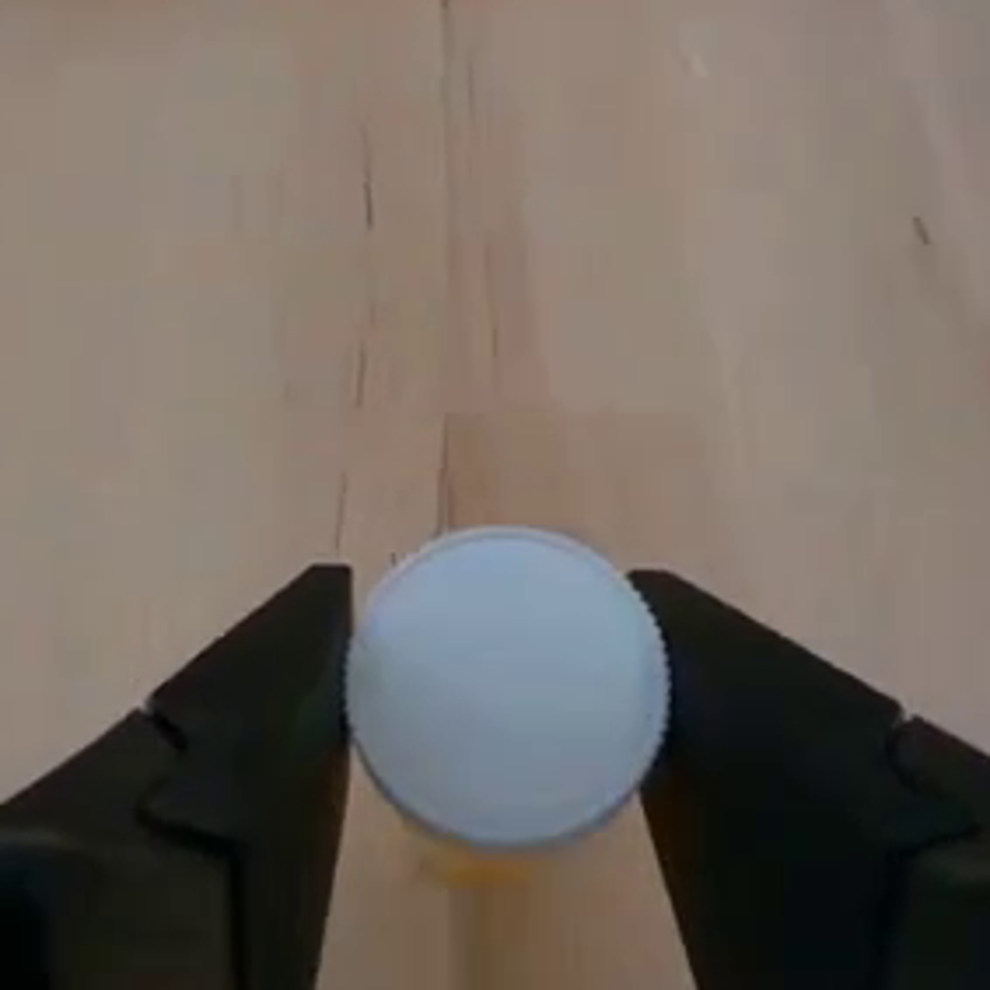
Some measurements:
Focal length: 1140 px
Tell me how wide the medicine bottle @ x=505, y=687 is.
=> 0.027 m.
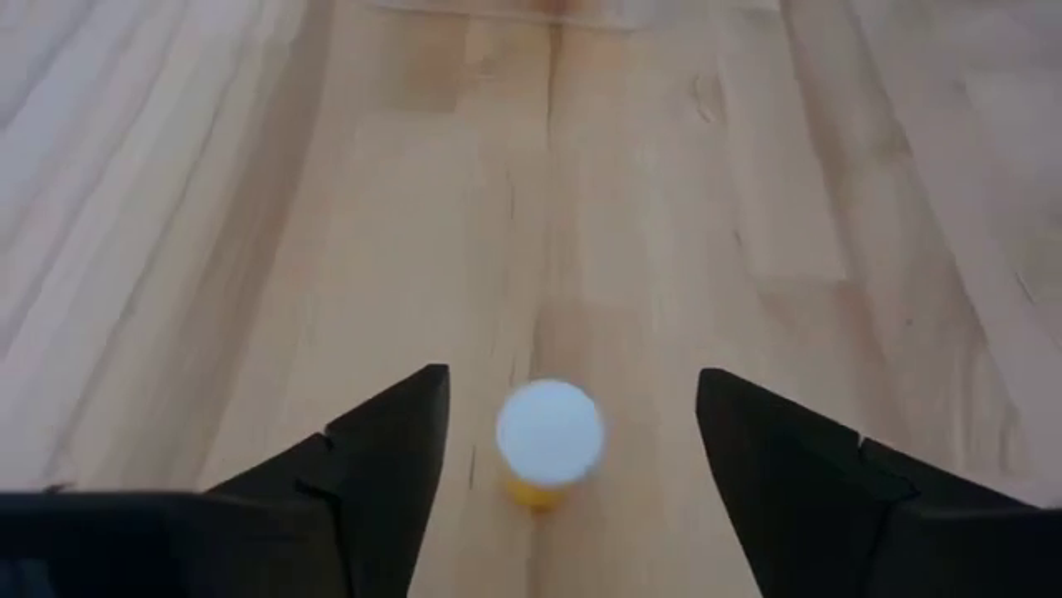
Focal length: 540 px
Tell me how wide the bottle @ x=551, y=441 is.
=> 0.026 m.
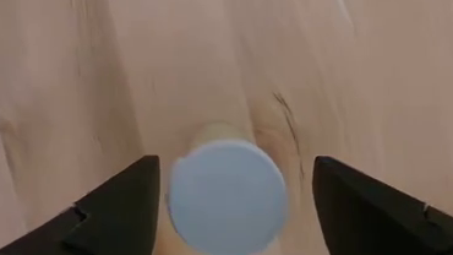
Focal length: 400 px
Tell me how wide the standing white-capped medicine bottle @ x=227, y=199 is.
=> 0.026 m.
